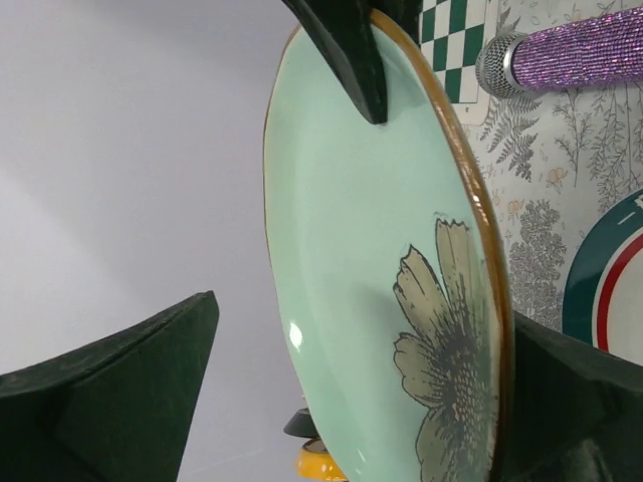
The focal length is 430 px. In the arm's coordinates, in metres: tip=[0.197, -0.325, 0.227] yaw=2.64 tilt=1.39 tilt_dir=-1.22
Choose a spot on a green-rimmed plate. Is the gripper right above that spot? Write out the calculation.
Green-rimmed plate: pixel (389, 270)
Where the gripper would land: (392, 296)
Error right in the image ≈ -0.003 m
Error up in the image ≈ 0.009 m
Image right, in the arm's axes = (cos(yaw), sin(yaw)) = (cos(2.64), sin(2.64)) = (-0.877, 0.481)
Image up, in the arm's axes = (-sin(yaw), cos(yaw)) = (-0.481, -0.877)
Move = error right × image right + error up × image up = -0.003 × (-0.877, 0.481) + 0.009 × (-0.481, -0.877) = (-0.002, -0.009) m
New position = tip + move = (0.197, -0.325) + (-0.002, -0.009) = (0.195, -0.334) m
Distance to move = √((-0.002)² + (-0.009)²) = 0.009 m
Lined up (within 0.02 m)? 0.009 < 0.02, so yes
